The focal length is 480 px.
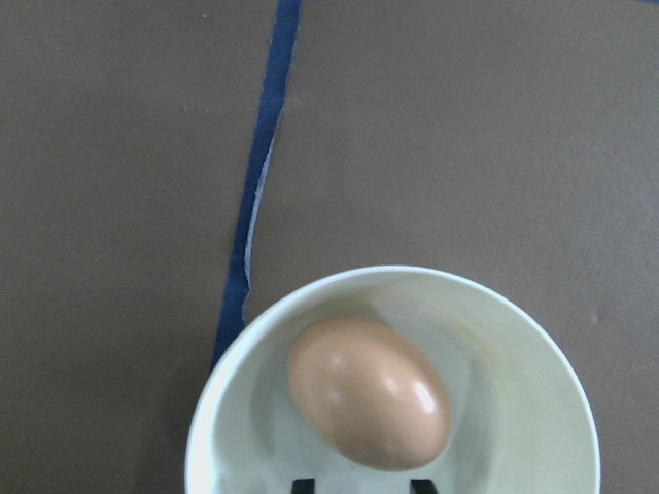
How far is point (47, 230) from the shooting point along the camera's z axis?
0.623ft

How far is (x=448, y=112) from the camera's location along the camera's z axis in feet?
0.64

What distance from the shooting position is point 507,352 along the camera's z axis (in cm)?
18.5

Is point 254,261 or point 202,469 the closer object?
point 202,469

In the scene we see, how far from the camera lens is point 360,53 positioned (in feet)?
0.64

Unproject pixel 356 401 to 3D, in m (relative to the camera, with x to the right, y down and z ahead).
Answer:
(0.009, 0.050, 0.157)

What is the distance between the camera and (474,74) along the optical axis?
0.641ft

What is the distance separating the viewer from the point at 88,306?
0.19 m

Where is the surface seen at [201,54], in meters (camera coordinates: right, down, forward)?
(-0.052, -0.079, 0.193)

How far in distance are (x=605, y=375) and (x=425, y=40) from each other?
6.09 inches

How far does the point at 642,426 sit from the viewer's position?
193 millimetres

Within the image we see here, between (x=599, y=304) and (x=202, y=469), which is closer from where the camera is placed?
(x=202, y=469)

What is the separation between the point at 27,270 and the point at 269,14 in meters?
0.14

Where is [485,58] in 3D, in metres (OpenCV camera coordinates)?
(0.064, -0.078, 0.196)

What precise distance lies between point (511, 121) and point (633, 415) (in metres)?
0.13

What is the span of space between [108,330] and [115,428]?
0.127 ft

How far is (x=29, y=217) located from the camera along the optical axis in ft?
0.62

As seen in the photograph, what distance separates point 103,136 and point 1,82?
4.7 centimetres

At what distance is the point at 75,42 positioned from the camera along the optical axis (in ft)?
0.63

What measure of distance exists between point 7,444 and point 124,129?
0.13 m
